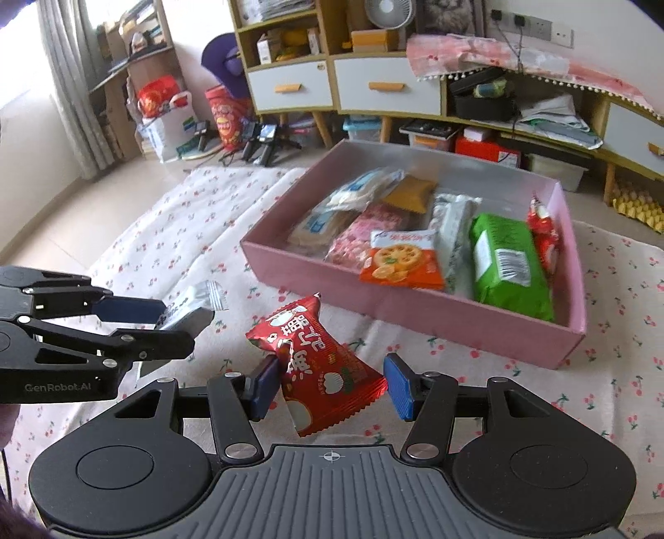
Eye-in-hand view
distance camera the surface at column 92, row 354
Use a full sentence.
The surface at column 92, row 354 sits 10.6 cm from the camera.
Calculate the distance from the red snack packet seen at column 327, row 373 to the pink box seen at column 415, row 314. Use a full sentence.
The direct distance between the red snack packet seen at column 327, row 373 and the pink box seen at column 415, row 314 works out to 9.2 cm.
Which one is less deep in the scene, the pink box seen at column 415, row 314 or the surface at column 536, row 202? Use a full sentence.
Measured from the camera, the closer of the pink box seen at column 415, row 314 and the surface at column 536, row 202 is the pink box seen at column 415, row 314.
Compute the depth of the red snack packet seen at column 327, row 373 in camera coordinates. Use a full sentence.
The red snack packet seen at column 327, row 373 sits 13.0 cm from the camera.
How far is the surface at column 306, row 21 from the green packet seen at column 510, row 265? Use a full sentence.
The distance of the surface at column 306, row 21 from the green packet seen at column 510, row 265 is about 128.9 cm.
how far away is the green packet seen at column 510, row 265 from the camera in this shot
Use a full sentence.
In this image, the depth of the green packet seen at column 510, row 265 is roughly 18.0 cm.
please estimate depth for the orange cracker packet seen at column 400, row 261
Use a full sentence.
Seen from the camera, the orange cracker packet seen at column 400, row 261 lies at a depth of 19.3 cm.
Can you see whether the surface at column 170, row 392 or the surface at column 384, row 179 is farther from the camera? Use a full sentence.
Between the surface at column 170, row 392 and the surface at column 384, row 179, the greater distance from the camera belongs to the surface at column 384, row 179.
